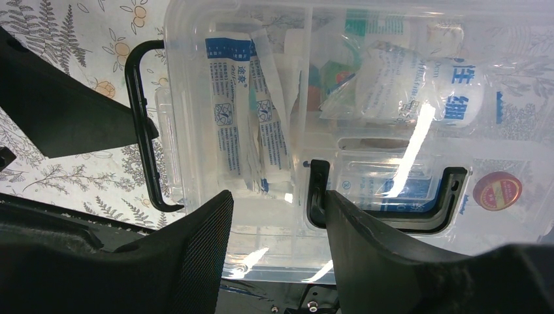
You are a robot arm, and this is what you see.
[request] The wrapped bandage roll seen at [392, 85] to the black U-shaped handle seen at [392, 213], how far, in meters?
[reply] 0.070
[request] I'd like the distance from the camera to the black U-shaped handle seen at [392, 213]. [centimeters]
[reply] 15.5
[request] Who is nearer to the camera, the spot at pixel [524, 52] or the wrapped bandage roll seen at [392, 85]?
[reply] wrapped bandage roll seen at [392, 85]
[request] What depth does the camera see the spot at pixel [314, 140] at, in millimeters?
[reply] 148
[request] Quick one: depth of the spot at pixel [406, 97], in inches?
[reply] 5.1
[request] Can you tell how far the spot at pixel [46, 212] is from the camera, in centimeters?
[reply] 32.9
